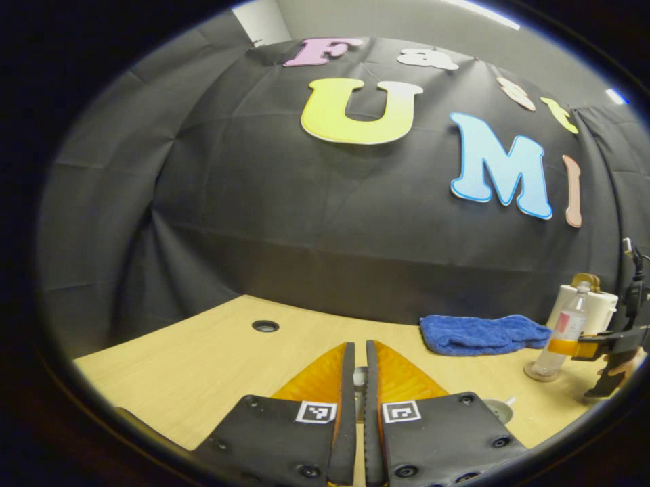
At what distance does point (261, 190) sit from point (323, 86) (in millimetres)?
452

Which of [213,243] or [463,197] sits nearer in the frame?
[463,197]

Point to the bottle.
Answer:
(565, 331)

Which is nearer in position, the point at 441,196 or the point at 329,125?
the point at 441,196

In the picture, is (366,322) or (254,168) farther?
(254,168)

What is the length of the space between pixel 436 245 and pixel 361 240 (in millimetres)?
183

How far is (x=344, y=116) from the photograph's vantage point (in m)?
0.519

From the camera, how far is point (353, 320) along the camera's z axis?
503mm

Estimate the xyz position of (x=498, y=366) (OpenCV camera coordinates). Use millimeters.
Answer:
(319, 271, 247)

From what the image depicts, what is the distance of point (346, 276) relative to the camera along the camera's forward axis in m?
0.526

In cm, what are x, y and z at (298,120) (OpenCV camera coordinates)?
(-9.1, -41.0, 54.1)

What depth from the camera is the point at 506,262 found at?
41.6 cm

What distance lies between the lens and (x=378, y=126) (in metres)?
0.495

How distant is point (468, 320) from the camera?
0.417 m

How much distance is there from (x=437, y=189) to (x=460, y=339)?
0.399 metres

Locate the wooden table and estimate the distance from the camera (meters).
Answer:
[209, 365], 0.238 meters

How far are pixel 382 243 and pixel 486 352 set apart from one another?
0.379 metres

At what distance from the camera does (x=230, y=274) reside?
0.598 m

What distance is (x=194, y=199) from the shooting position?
0.579 meters

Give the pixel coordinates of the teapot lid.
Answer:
(359, 375)
